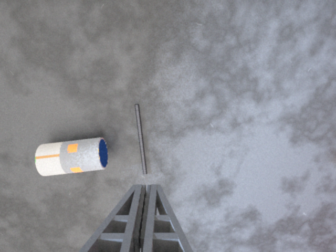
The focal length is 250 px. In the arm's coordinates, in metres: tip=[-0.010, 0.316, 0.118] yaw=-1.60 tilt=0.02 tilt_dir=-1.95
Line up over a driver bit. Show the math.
Driver bit: pixel (140, 138)
Spot straight below the gripper: (153, 124)
Offset right in the picture ≈ -0.011 m
Offset up in the picture ≈ -0.011 m
Picture right, in the arm's axes = (cos(yaw), sin(yaw)) = (cos(-1.60), sin(-1.60)) = (-0.029, -1.000)
Picture up, in the arm's axes = (-sin(yaw), cos(yaw)) = (1.000, -0.029)
Move = offset right * picture right + offset up * picture up = -0.011 * (-0.029, -1.000) + (-0.011) * (1.000, -0.029) = (-0.011, 0.011) m
Goal = tip + move = (-0.010, 0.316) + (-0.011, 0.011) = (-0.021, 0.327) m
Distance to move = sqrt((-0.011)^2 + 0.011^2) = 0.016 m
Already lined up (within 0.02 m)? 0.016 < 0.02, so yes
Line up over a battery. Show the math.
Battery: pixel (71, 156)
Spot straight below the gripper: (153, 124)
Offset right in the picture ≈ -0.063 m
Offset up in the picture ≈ -0.017 m
Picture right, in the arm's axes = (cos(yaw), sin(yaw)) = (cos(-1.60), sin(-1.60)) = (-0.029, -1.000)
Picture up, in the arm's axes = (-sin(yaw), cos(yaw)) = (1.000, -0.029)
Move = offset right * picture right + offset up * picture up = -0.063 * (-0.029, -1.000) + (-0.017) * (1.000, -0.029) = (-0.015, 0.063) m
Goal = tip + move = (-0.010, 0.316) + (-0.015, 0.063) = (-0.025, 0.379) m
Distance to move = sqrt((-0.015)^2 + 0.063^2) = 0.065 m
Already lined up (within 0.02 m)? 0.065 >= 0.02, so no
